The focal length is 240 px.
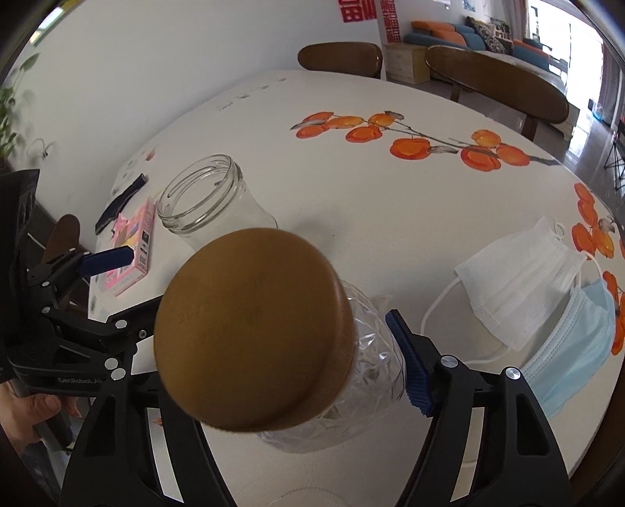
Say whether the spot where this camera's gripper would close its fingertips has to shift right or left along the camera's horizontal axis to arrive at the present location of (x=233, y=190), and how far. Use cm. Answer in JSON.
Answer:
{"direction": "left", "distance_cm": 4.3}

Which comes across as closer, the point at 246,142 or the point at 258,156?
the point at 258,156

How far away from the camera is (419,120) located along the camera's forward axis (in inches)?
12.41

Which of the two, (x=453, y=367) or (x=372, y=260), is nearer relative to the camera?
(x=453, y=367)

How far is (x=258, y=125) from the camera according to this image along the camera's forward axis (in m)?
0.43

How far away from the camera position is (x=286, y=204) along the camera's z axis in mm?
267

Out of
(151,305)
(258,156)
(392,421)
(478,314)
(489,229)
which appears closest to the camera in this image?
(151,305)

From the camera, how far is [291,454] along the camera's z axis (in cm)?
12.8

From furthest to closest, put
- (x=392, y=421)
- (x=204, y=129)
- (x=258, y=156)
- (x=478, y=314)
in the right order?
(x=204, y=129) → (x=258, y=156) → (x=478, y=314) → (x=392, y=421)

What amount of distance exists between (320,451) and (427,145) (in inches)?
14.03

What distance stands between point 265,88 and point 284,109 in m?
0.28

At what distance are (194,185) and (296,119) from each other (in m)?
0.35

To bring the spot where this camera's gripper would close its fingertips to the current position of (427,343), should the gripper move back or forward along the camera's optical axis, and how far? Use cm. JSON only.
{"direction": "back", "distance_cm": 4.3}

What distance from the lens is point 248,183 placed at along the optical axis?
31.1 centimetres

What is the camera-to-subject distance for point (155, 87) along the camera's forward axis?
60.3 centimetres

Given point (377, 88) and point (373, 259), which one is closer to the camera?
point (373, 259)

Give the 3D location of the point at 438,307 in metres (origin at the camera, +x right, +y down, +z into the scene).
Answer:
(0.096, 0.041, 0.166)

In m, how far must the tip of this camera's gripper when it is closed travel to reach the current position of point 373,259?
0.09

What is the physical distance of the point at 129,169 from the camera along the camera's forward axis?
58.3cm

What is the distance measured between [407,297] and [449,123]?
31.2 cm

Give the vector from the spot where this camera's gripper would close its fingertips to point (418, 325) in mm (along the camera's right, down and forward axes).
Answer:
(76, 17, 34)

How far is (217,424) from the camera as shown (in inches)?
1.76

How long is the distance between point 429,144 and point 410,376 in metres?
0.30

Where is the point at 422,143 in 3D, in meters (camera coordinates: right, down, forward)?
(0.146, -0.153, 0.280)

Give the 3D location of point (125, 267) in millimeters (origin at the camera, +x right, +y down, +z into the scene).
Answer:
(-262, 18, 252)

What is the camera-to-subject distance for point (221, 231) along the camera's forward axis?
4.67 inches

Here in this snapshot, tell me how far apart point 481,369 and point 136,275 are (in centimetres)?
39.0
